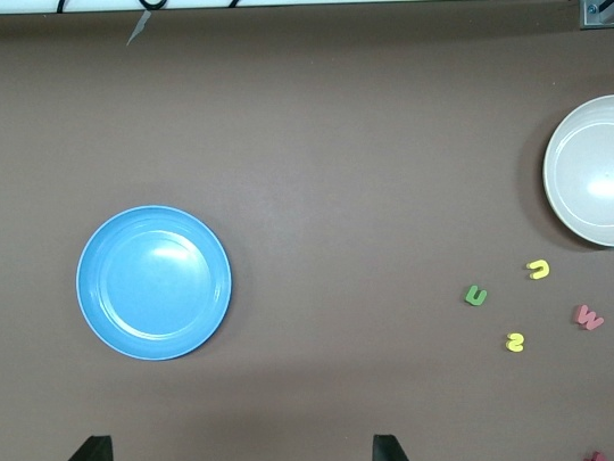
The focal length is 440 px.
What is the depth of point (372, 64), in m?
0.585
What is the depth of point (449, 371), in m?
0.591
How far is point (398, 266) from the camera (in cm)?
58.9
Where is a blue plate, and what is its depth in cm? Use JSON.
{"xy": [152, 273], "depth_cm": 57.7}
